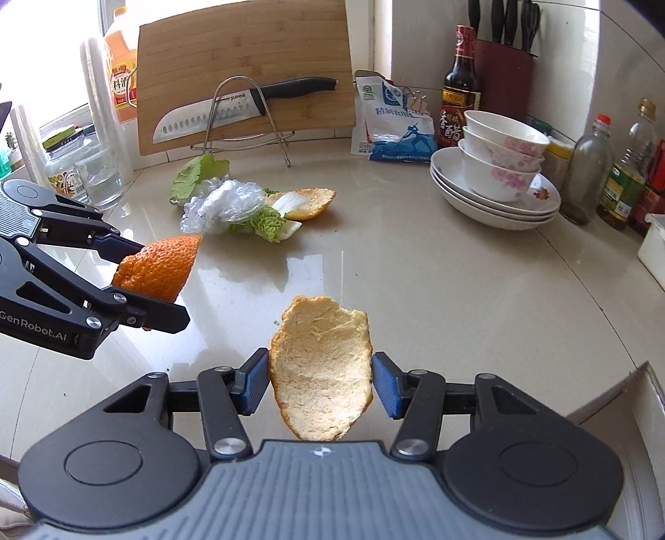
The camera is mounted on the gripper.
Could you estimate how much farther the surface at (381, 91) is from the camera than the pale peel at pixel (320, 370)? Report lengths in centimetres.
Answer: About 30.2 cm
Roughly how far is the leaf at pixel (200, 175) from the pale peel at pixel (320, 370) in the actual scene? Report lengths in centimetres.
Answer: About 30.2 cm
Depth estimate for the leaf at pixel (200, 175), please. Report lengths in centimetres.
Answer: About 33.7 cm
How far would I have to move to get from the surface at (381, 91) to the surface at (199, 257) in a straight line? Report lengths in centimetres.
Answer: About 39.3 cm
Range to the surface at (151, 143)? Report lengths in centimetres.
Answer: About 40.6 cm
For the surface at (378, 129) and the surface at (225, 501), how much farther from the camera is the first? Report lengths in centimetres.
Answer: About 40.4 cm
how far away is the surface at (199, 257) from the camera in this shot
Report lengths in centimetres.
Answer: About 30.4 cm
